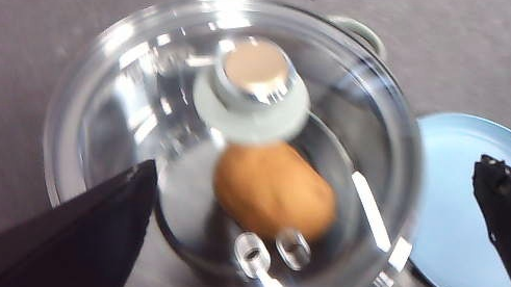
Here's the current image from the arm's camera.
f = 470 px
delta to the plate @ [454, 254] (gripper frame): 12.2 cm right / 22.7 cm down / 22.9 cm forward.
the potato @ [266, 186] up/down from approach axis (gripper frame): 11.4 cm down.
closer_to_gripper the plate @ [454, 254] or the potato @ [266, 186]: The potato.
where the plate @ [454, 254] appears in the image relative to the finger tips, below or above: Below.
